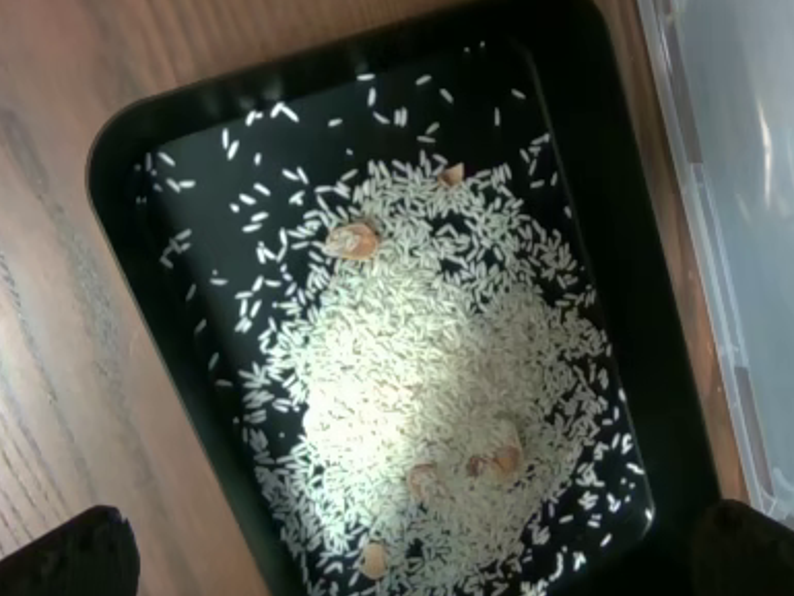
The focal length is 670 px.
### would 100 mm of forward travel leave the gripper short of the rice-strewn black tray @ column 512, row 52
(yes/no)
Yes

### alignment move for the rice-strewn black tray?
43 mm right, then 43 mm up

